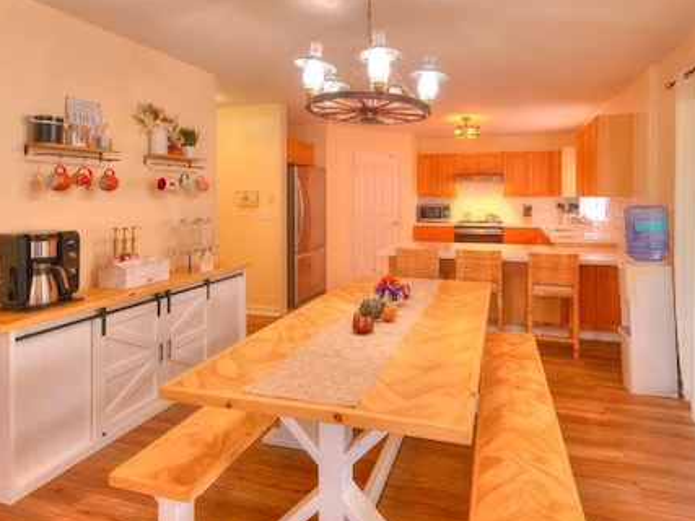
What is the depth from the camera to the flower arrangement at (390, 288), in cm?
263.1
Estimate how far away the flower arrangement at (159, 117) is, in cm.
325.4
